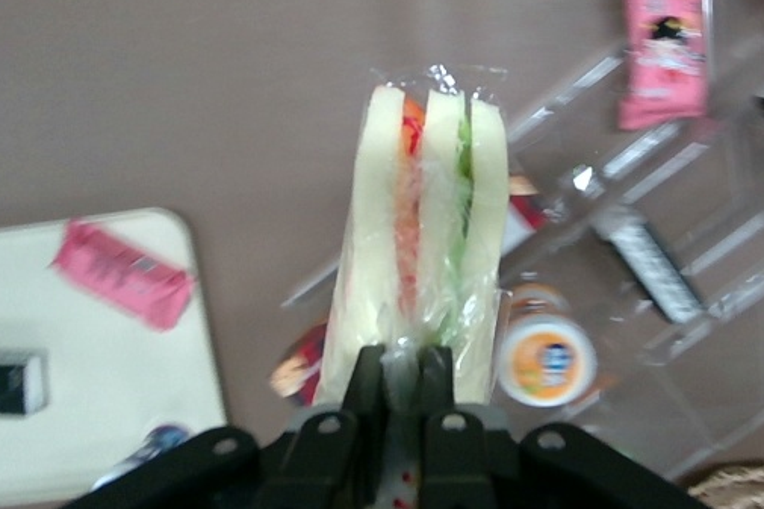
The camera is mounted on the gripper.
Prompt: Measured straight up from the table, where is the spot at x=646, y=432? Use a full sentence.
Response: The spot at x=646, y=432 is 0.000 m above the table.

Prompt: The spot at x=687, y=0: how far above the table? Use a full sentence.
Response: Relative to the table, the height of the spot at x=687, y=0 is 0.069 m.

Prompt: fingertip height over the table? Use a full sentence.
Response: The tool tip's height over the table is 0.367 m.

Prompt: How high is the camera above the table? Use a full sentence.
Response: The lens's height over the table is 0.515 m.

